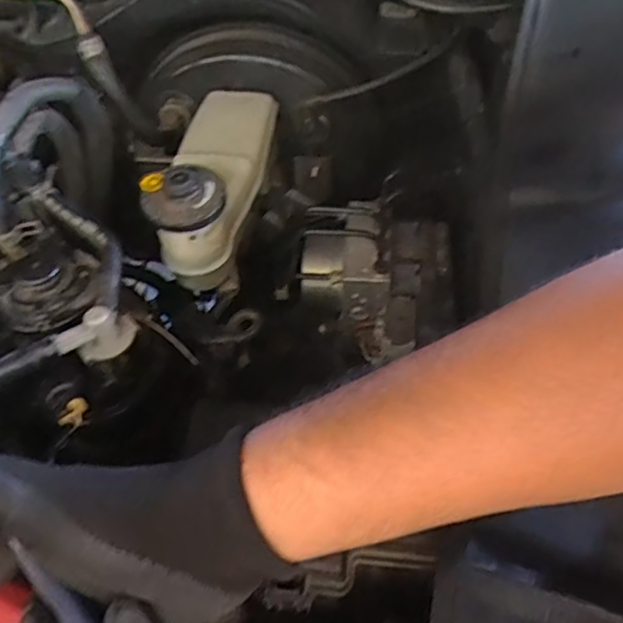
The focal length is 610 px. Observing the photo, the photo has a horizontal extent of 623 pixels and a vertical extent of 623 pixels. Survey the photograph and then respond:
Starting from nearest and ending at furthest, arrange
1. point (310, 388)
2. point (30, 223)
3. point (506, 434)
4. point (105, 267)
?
point (506, 434) → point (105, 267) → point (30, 223) → point (310, 388)

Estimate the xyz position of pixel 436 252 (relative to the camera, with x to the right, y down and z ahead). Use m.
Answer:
(0.100, -0.047, 0.484)

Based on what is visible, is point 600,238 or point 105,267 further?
point 105,267

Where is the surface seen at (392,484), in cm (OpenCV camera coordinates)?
(2.9, 6.3, 22.0)

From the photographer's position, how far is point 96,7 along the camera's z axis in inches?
20.01

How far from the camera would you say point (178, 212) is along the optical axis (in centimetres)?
39.2

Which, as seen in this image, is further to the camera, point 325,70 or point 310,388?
point 310,388

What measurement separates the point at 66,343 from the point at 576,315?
27.3cm

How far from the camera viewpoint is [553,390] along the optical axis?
0.206 metres

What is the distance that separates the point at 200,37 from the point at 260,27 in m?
0.082

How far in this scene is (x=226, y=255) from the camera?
440 millimetres

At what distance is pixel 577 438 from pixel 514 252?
154 millimetres

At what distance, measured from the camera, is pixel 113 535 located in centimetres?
22.0

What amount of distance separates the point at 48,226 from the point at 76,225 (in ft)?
0.179

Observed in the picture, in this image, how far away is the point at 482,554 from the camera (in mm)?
299

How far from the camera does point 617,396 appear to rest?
0.199 m

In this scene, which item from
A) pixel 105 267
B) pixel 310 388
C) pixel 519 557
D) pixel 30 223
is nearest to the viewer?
pixel 519 557

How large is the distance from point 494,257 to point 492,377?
0.158 metres

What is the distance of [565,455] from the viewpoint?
210 mm

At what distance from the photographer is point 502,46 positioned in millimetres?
457

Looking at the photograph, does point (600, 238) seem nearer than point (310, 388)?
Yes

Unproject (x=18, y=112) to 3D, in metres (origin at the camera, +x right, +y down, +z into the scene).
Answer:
(-0.202, -0.137, 0.417)
